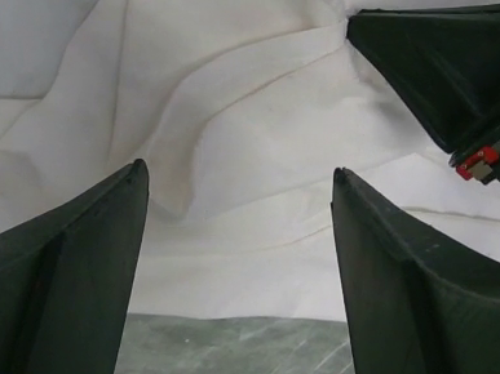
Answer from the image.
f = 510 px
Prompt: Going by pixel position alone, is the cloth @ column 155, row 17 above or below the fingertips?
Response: above

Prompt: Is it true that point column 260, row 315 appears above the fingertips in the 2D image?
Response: no

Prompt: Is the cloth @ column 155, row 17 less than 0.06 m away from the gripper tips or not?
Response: no

